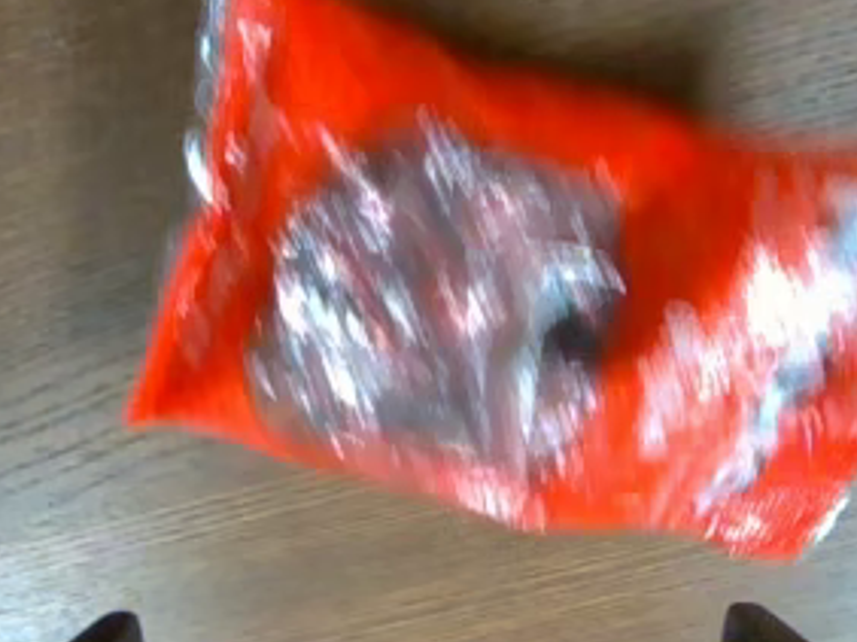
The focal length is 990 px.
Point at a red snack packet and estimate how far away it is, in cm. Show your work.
Position in the image: (542, 305)
Edges: (522, 528), (638, 102)
Size in pixels = √((638 - 522)² + (528 - 102)²) = 442 px
Physical size ≈ 9.5 cm
Distance from the camera = focal length · physical size / size in pixels = 990 · 9.5 / 442 = 21.3 cm
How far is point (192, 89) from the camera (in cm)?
20.7
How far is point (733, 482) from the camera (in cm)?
20.9
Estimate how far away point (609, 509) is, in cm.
21.6
